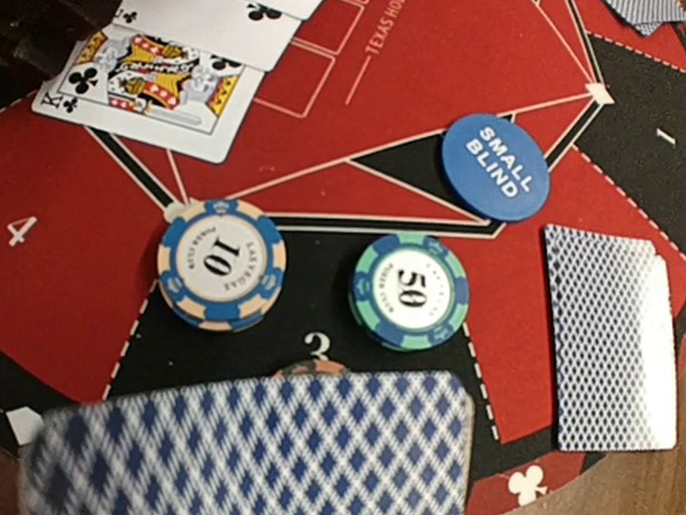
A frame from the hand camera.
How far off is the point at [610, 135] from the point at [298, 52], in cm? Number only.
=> 15.0
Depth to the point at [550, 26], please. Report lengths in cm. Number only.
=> 24.1
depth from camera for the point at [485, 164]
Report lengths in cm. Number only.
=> 19.7
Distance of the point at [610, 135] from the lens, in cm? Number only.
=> 22.3
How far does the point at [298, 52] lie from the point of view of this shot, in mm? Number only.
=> 203
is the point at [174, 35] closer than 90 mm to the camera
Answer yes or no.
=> no
